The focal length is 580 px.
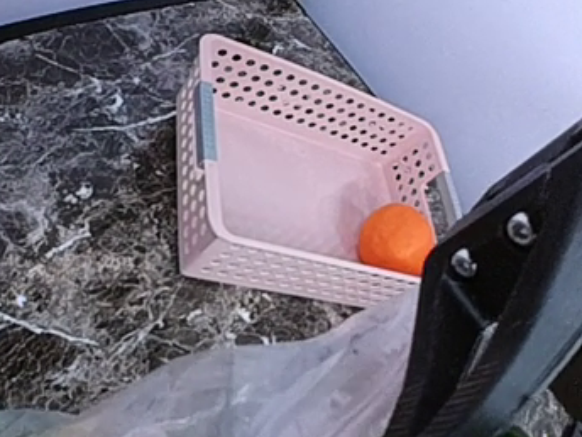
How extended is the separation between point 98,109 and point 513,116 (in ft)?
1.73

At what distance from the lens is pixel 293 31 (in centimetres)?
73.4

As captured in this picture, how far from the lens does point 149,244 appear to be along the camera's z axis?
45.3 centimetres

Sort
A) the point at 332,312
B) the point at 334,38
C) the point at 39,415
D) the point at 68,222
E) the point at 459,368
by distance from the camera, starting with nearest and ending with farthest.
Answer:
the point at 459,368 < the point at 39,415 < the point at 68,222 < the point at 332,312 < the point at 334,38

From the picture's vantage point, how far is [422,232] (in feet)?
1.82

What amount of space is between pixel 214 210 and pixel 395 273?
181mm

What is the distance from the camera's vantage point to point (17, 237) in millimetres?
388

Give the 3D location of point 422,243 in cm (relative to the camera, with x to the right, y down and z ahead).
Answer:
(12.6, 2.2, 54.9)

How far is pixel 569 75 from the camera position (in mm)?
668

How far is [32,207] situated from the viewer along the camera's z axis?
1.336ft

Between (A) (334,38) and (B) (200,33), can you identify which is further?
(A) (334,38)

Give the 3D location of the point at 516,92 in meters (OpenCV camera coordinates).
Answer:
(0.299, -0.167, 0.718)

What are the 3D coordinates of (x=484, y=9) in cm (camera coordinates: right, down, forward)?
(25.7, -27.2, 70.1)

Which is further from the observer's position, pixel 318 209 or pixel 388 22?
pixel 388 22

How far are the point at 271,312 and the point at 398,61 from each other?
0.47 metres

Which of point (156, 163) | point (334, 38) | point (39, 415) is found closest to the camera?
point (39, 415)

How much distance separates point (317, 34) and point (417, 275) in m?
0.38

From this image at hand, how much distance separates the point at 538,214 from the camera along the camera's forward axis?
0.11 m

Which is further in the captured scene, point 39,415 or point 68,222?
point 68,222

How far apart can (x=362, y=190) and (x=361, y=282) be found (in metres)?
0.17

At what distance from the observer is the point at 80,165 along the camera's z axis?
0.45 meters

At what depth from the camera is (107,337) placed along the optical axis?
394 mm

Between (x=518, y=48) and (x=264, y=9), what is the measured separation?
0.33 metres
